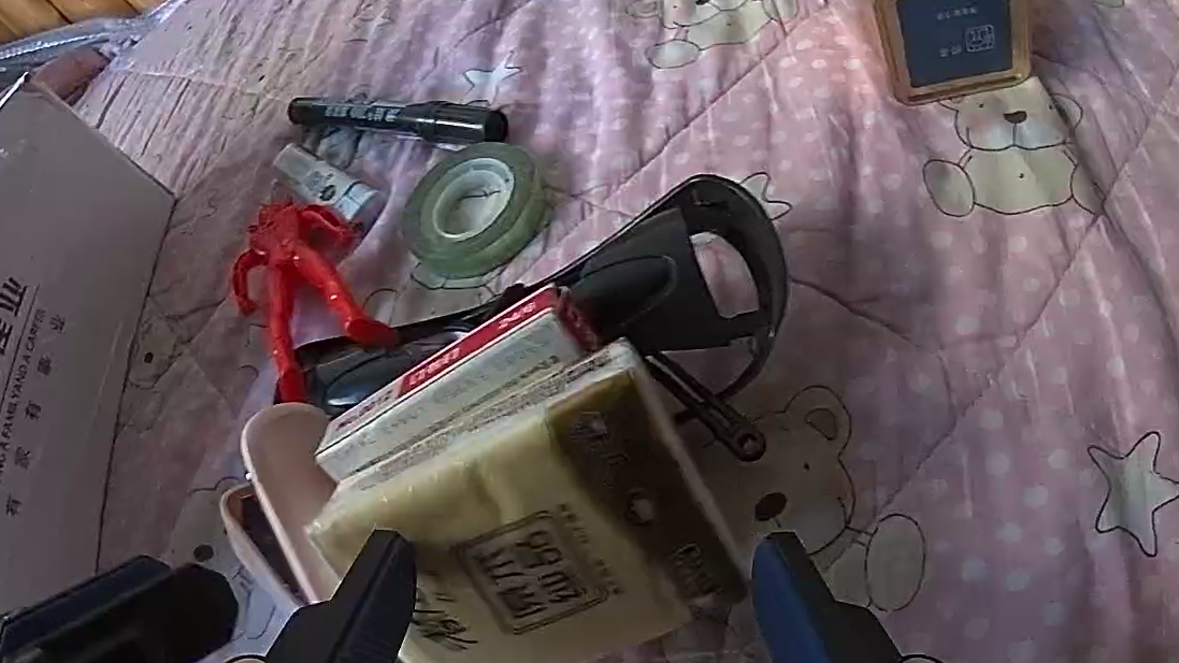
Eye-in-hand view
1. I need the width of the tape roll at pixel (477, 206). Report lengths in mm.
roughly 49 millimeters
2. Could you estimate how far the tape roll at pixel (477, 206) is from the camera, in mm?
Depth: 213 millimeters.
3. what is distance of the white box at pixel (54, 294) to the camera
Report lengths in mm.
226 millimeters or so.
